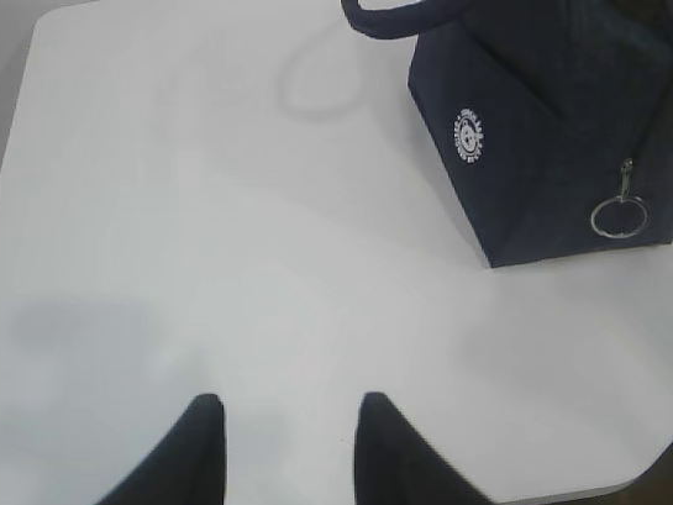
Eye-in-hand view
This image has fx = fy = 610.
- the lunch bag at pixel [550, 137] depth estimate: 30.5 cm
- the lunch bag at pixel [550, 137] left or right of hand: Right
